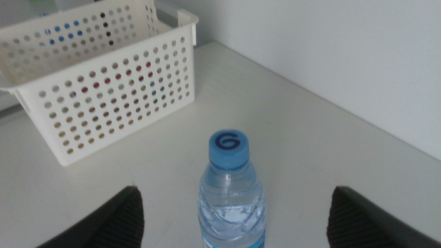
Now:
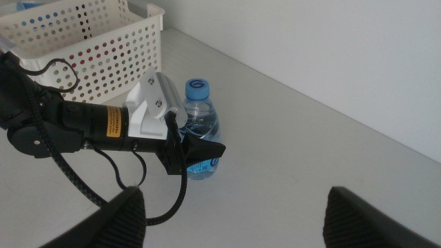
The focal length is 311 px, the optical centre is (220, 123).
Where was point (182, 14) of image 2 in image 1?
[225, 25]
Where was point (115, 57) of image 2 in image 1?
[131, 81]
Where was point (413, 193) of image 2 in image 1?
out of view
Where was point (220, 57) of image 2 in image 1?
[271, 77]
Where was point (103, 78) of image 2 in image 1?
[116, 109]
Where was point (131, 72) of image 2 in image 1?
[155, 101]
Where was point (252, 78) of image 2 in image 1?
[314, 107]
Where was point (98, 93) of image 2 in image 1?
[110, 129]
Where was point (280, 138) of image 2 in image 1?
hidden
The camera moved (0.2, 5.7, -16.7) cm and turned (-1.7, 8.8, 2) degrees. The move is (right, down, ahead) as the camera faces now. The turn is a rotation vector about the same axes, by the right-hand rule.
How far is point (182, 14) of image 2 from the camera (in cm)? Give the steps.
In image 1: (225, 25)
Lens distortion: small
Without the rotation = (225, 25) rotated by (1.7, -8.8, -2) degrees = (173, 14)
Shift in x = 173 - 182 = -9 px, too small to triangulate
Estimated depth ≈ 83.1 cm
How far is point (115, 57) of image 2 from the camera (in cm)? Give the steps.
In image 1: (131, 81)
Lens distortion: small
Without the rotation = (131, 81) rotated by (1.7, -8.8, -2) degrees = (74, 73)
Shift in x = 74 - 115 = -41 px
Pixels from centre = 74 - 220 = -146 px
Depth = (focal length × move right - pixels from centre × move ahead) / shift = (311 × 0.2 - (-146) × (-16.7)) / (-41) = (62.2 - 2438.2) / (-41) = -2376 / (-41) = 58.0 cm
